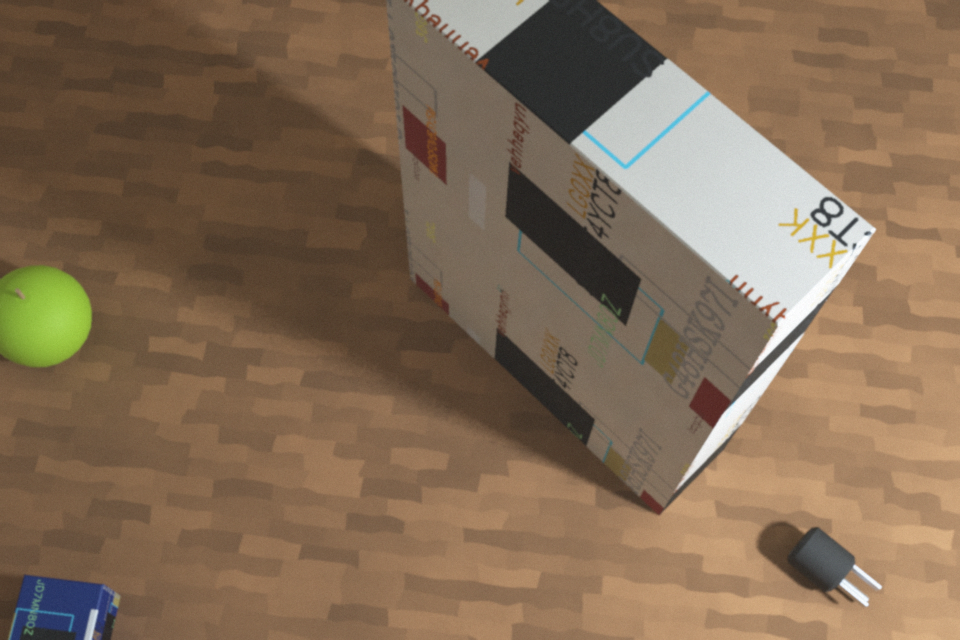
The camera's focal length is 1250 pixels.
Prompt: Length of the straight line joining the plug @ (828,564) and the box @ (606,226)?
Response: 28.8 centimeters.

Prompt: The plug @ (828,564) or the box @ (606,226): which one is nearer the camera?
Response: The box.

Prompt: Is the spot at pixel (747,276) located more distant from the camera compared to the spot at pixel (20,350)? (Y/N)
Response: N.

